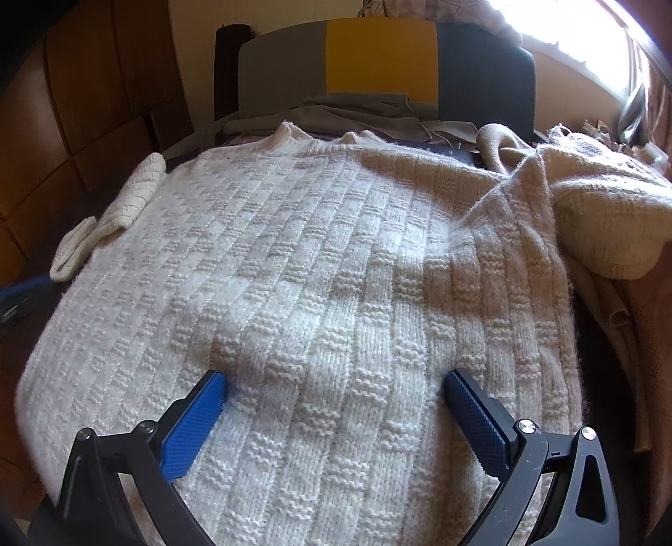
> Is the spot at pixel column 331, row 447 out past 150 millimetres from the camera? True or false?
false
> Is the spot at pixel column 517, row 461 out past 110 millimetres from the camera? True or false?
false
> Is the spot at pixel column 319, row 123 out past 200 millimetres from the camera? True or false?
true
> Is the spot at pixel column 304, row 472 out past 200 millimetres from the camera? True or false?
false
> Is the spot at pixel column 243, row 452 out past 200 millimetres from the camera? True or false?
false
